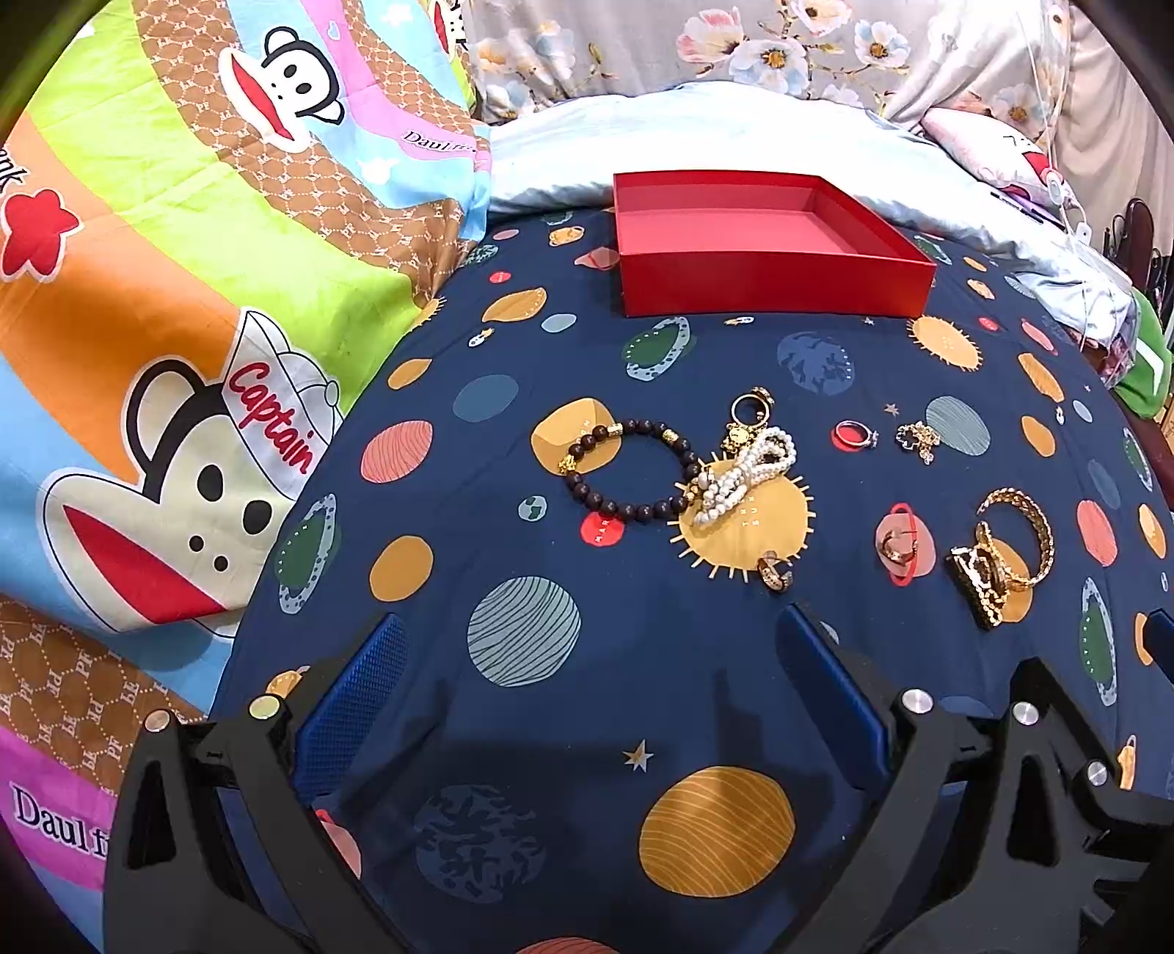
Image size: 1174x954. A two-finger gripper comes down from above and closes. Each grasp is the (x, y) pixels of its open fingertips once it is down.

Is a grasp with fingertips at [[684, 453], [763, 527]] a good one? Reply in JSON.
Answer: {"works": true}

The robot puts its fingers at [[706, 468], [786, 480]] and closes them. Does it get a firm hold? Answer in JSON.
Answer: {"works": false, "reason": "slips"}

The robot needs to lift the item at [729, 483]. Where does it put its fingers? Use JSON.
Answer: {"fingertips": [[718, 450], [776, 501]]}

